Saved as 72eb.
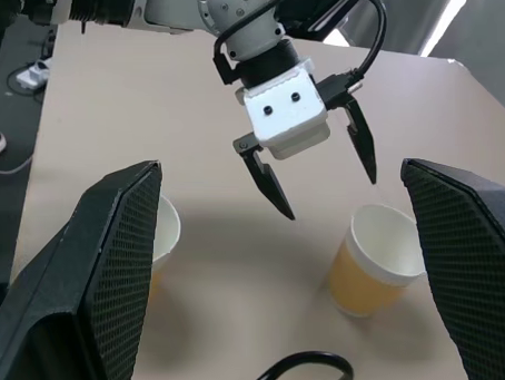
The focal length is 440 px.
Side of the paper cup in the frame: right.
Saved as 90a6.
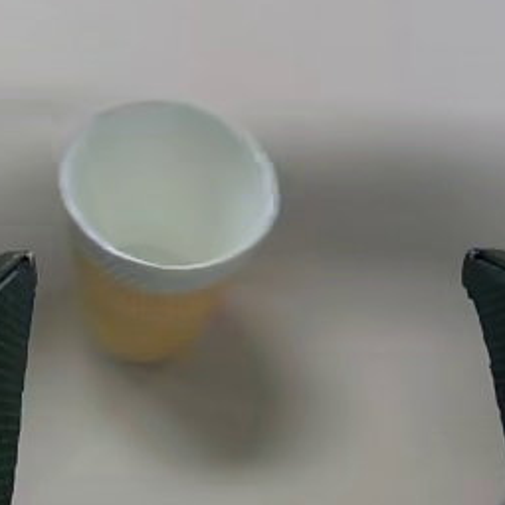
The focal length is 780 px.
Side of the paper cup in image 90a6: left.
